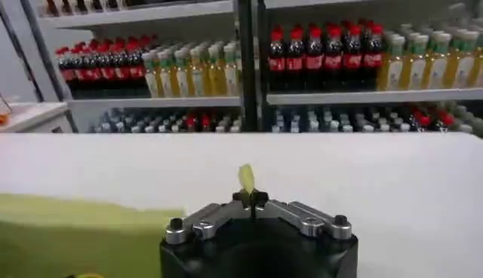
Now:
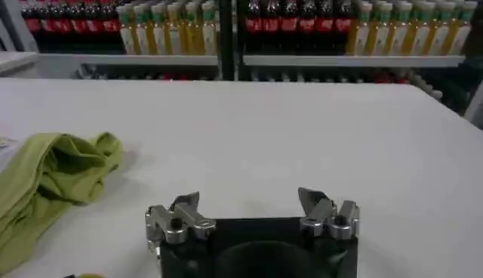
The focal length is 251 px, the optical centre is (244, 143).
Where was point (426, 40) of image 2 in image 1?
[471, 71]
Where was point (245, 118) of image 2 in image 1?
[270, 186]
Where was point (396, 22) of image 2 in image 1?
[434, 54]
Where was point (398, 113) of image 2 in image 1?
[460, 176]
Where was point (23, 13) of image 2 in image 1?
[60, 65]
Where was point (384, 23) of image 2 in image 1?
[420, 56]
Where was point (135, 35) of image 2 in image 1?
[159, 79]
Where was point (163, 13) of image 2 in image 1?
[186, 58]
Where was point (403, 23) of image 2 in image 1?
[442, 55]
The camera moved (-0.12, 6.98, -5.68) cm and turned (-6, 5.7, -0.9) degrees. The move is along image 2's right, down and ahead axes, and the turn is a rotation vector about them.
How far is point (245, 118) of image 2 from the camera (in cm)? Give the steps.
In image 1: (270, 186)
Lens distortion: small
With the camera's turn undone = (270, 186) rotated by (6, -5.7, 0.9) degrees = (244, 159)
Parallax in y = 159 - 118 = 41 px
Pixels from centre = 159 - 143 = 16 px
Depth = (focal length · move down - pixels from centre · move ahead) / parallax = (251 · 6.98 - 16 · (-5.68)) / 41 = (1751.98 - (-90.88)) / 41 = 1842.86 / 41 = 44.9 cm
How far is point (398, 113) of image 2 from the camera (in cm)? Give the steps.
In image 1: (460, 176)
Lens distortion: small
With the camera's turn undone = (460, 176) rotated by (6, -5.7, 0.9) degrees = (418, 151)
Parallax in y = 151 - 113 = 38 px
Pixels from centre = 151 - 143 = 8 px
Depth = (focal length · move down - pixels from centre · move ahead) / parallax = (251 · 6.98 - 8 · (-5.68)) / 38 = (1751.98 - (-45.44)) / 38 = 1797.42 / 38 = 47.3 cm
